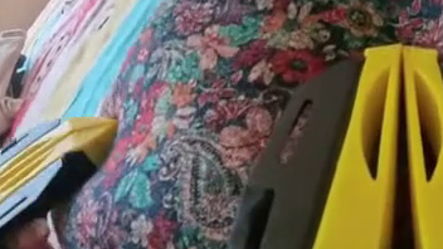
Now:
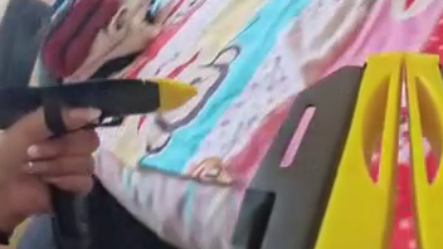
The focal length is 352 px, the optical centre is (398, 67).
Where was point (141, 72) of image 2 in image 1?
[3, 159]
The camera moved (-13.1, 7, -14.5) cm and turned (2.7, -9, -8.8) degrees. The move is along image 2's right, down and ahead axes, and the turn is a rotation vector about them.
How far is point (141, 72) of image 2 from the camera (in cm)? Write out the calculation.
Match in image 1: (3, 159)
Lens distortion: too large to triangulate
Estimated depth ~ 61.9 cm
